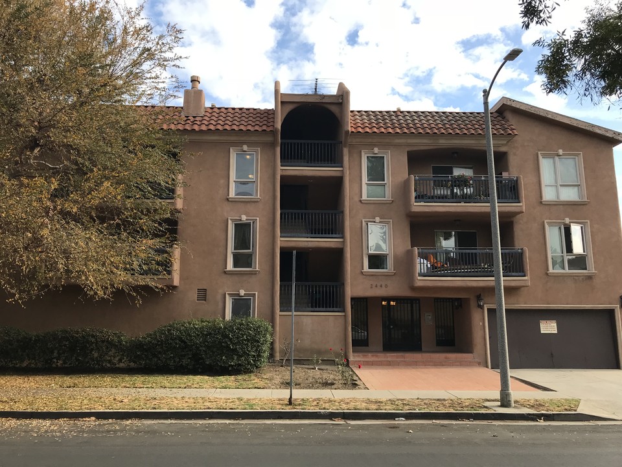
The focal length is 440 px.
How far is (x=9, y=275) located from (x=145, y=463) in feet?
36.3

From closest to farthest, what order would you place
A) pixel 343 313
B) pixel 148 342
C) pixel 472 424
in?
pixel 472 424
pixel 148 342
pixel 343 313

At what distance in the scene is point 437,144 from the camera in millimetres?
17547

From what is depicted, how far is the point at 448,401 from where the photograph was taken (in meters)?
10.4

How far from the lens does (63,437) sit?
24.5 feet

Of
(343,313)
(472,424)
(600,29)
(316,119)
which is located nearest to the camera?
(600,29)

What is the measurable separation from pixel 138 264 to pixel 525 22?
11977 millimetres

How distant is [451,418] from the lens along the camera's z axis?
9203 mm

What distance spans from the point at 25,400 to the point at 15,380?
117 inches

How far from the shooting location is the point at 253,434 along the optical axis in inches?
308

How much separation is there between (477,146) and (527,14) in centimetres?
1225

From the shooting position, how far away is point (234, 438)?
7.53 m

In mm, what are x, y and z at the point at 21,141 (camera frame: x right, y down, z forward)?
(-7200, -2282, 11016)

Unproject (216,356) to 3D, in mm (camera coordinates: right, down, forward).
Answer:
(-2882, 3753, 13531)

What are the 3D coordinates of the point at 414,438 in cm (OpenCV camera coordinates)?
(181, 356, 768)

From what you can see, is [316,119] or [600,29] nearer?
[600,29]

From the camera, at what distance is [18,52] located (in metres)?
10.3

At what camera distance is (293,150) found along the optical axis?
18.6 meters

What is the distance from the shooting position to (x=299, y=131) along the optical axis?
65.6ft

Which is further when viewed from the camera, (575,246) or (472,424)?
(575,246)

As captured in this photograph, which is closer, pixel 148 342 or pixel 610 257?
pixel 148 342

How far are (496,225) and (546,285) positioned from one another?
7618mm

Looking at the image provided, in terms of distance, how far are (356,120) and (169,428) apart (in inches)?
532
